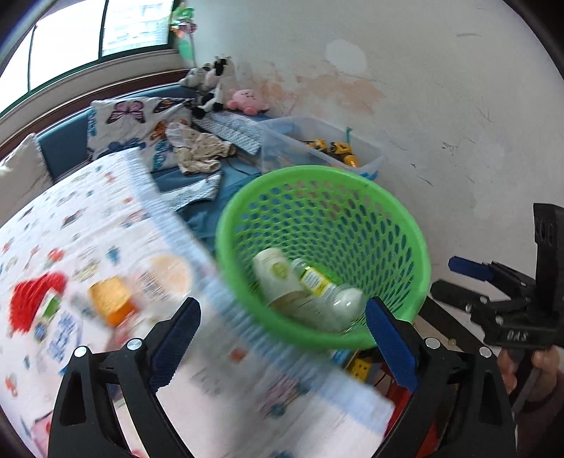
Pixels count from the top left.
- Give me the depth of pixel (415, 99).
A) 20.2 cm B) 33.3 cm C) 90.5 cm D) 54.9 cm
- D)
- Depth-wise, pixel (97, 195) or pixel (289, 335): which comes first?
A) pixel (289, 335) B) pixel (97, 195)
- A)
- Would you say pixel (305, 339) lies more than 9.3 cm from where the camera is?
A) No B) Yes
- B)
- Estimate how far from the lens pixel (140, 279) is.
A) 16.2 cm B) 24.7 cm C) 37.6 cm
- A)
